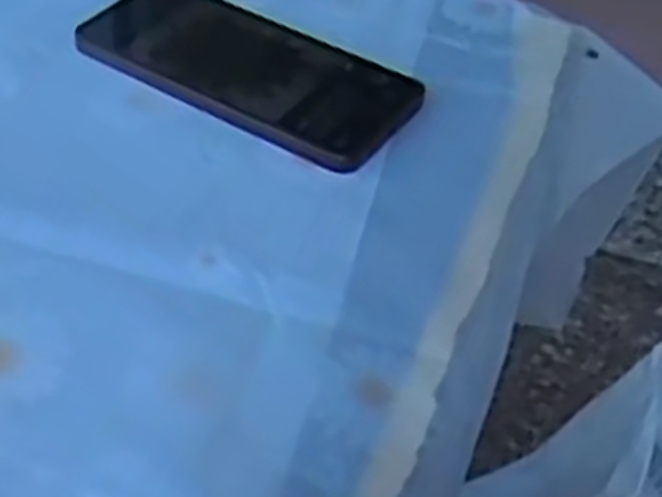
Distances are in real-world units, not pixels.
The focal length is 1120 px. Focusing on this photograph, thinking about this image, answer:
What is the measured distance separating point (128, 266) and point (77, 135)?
0.086 m

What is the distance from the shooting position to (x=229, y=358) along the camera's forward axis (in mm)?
416

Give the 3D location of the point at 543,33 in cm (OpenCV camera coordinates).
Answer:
(11.1, -11.4, 59.9)

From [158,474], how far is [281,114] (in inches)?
8.24

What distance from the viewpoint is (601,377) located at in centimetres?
110.9

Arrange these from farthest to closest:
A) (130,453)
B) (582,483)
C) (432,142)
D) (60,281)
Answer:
(582,483) → (432,142) → (60,281) → (130,453)

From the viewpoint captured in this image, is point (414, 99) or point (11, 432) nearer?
point (11, 432)

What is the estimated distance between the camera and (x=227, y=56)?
1.838 feet

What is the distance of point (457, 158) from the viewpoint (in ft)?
1.672

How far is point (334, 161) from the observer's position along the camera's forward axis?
500 mm

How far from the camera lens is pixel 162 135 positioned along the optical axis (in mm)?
507

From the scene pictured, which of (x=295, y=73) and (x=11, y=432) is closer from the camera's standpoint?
(x=11, y=432)

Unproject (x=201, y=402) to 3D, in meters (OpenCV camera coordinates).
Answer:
(-0.046, 0.054, 0.396)

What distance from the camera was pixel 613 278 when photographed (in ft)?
3.923

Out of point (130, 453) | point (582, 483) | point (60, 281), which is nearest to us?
point (130, 453)

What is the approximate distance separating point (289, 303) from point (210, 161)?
0.299 ft

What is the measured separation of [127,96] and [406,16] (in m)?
0.158

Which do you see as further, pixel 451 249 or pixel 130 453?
pixel 451 249

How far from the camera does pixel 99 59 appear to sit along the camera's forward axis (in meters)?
0.545

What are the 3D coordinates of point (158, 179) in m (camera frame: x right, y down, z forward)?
(-0.076, -0.030, 0.482)

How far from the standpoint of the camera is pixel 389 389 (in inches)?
16.19

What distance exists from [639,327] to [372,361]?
78.3 centimetres

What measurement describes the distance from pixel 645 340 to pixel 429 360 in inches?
29.89
